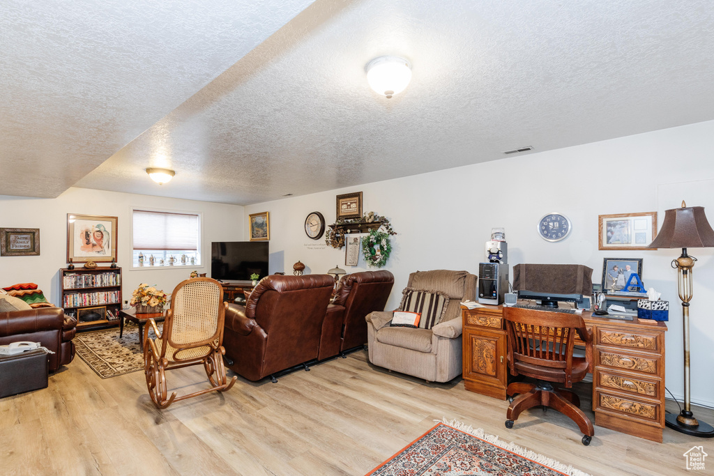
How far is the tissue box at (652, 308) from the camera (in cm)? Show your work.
Edge pixels: (637, 310), (668, 310)
Actual span ≈ 24.0 cm
Span in the image = 668 - 637 = 31 px
Focal length ≈ 340 px
Depth = focal length * actual span / span in the image = 340 * 24.0 / 31 = 263.2 cm
